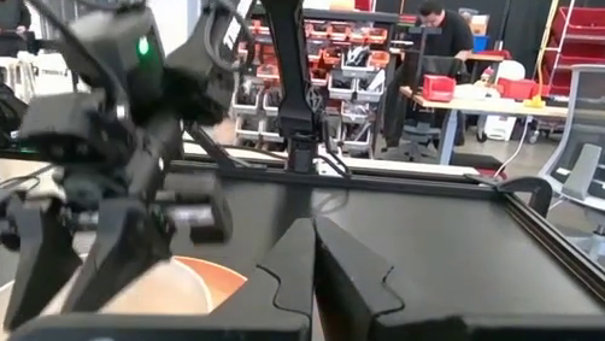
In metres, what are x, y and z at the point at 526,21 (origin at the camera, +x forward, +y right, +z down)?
(4.073, 2.236, -1.503)

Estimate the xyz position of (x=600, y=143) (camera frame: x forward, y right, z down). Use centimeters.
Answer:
(197.8, 142.6, -12.8)

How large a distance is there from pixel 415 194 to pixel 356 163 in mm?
153

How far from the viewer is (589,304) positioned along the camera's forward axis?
469 mm

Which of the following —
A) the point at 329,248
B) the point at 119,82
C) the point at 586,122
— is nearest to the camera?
the point at 329,248

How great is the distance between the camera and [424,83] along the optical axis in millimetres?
2364

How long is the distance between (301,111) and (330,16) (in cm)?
167.2

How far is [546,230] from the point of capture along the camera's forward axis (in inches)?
23.55

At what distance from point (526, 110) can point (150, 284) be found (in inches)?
93.23

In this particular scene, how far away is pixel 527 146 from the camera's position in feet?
13.072

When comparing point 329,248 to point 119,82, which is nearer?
point 329,248

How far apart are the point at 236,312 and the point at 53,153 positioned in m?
0.240

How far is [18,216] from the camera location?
0.252 meters

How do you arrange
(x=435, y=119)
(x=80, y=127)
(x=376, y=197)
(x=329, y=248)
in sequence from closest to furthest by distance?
(x=329, y=248)
(x=80, y=127)
(x=376, y=197)
(x=435, y=119)

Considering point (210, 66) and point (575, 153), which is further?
point (575, 153)

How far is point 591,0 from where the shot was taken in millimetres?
4051

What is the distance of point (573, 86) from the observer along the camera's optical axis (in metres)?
2.077

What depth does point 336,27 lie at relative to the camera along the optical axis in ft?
7.226

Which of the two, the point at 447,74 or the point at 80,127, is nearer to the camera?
the point at 80,127

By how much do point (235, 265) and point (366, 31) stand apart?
1.993 meters

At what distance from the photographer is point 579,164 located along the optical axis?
6.595ft

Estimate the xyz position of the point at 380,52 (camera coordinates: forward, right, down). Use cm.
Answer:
(221.4, 42.9, -65.9)

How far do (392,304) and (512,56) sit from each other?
475.7 cm
